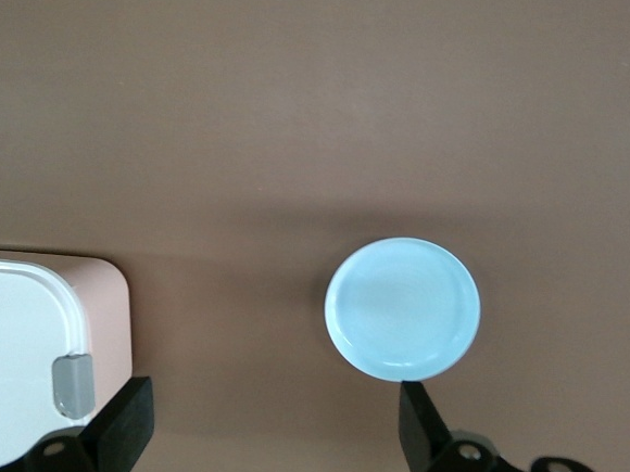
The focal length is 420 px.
### Estimate the distance from the camera to the blue plate at 404,305.
A. 1.02 metres
B. 0.52 metres
B

### how far apart pixel 173,194 and the blue plate at 404,305
A. 0.86 metres
B. 0.52 metres
C. 0.32 metres
C

### When you look at this photo, can you tell me which of the two, pixel 57,358 or pixel 301,358, is positioned farther away from the camera that took it?
A. pixel 301,358
B. pixel 57,358
A

